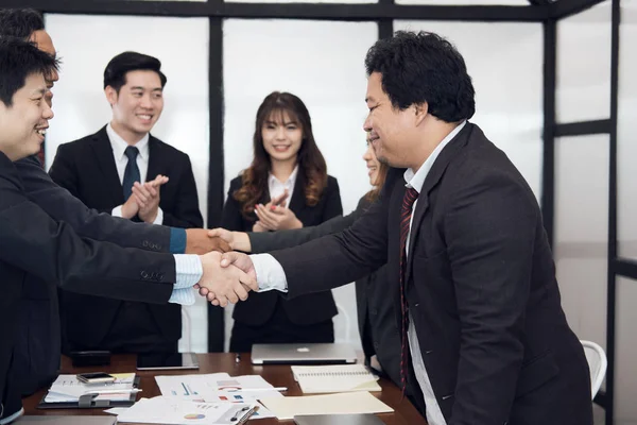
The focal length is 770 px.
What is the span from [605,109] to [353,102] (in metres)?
1.47

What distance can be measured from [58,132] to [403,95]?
10.3ft

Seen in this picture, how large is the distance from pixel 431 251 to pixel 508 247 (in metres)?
0.21

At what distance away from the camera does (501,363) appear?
5.65 ft

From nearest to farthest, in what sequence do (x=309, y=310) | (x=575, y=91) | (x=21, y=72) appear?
(x=21, y=72) < (x=309, y=310) < (x=575, y=91)

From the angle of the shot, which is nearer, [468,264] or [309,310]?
[468,264]

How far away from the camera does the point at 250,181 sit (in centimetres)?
374

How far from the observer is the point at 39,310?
7.73 feet

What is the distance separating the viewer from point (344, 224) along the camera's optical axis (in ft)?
10.7

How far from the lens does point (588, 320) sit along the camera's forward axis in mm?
4367

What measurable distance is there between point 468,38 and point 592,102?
2.97 feet

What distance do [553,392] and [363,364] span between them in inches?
34.9

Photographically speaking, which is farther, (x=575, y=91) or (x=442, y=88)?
(x=575, y=91)

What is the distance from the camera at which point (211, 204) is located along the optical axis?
4641 millimetres

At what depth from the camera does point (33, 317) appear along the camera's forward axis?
2336 millimetres

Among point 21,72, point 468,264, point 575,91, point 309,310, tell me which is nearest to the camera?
point 468,264

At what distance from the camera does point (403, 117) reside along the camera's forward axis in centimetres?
204

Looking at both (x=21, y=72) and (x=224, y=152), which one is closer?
(x=21, y=72)

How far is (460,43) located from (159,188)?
2180 mm

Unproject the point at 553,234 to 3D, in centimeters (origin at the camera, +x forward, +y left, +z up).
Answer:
(484, -148, -14)

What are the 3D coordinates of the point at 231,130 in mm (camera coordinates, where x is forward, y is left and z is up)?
(4668, 524, 498)

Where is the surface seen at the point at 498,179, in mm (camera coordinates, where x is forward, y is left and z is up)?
(1782, -416, 77)

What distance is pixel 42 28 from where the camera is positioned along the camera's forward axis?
310 cm
